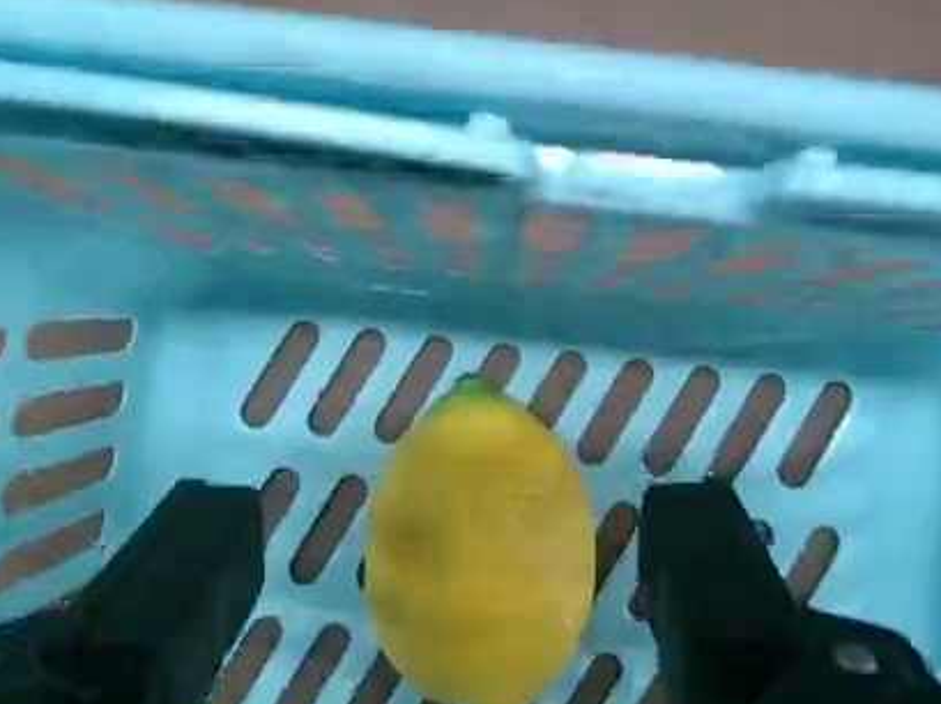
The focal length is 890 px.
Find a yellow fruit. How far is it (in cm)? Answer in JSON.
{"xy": [477, 583], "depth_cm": 22.8}
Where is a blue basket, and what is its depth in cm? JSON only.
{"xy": [109, 247], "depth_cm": 23.9}
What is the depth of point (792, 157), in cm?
12.2
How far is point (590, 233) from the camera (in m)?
0.157
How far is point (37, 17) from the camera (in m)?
0.118
